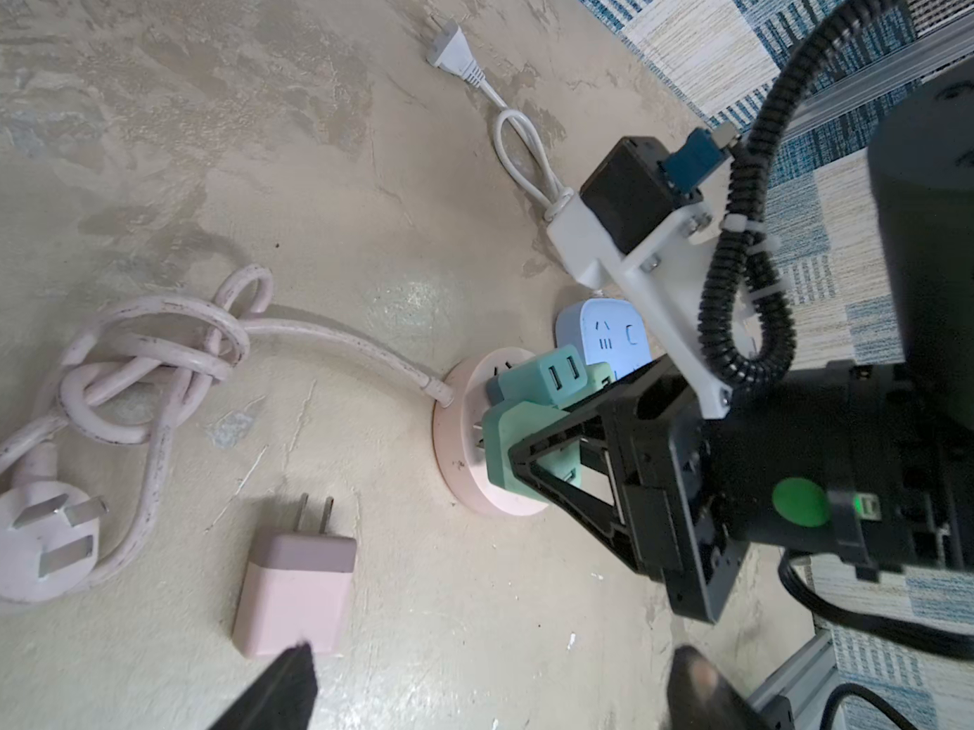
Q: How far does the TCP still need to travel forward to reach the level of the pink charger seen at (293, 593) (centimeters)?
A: 7.6 cm
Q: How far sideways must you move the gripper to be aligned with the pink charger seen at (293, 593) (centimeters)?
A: Left 8.3 cm
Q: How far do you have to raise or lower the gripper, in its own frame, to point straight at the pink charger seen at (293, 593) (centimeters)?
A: Down 8.9 cm
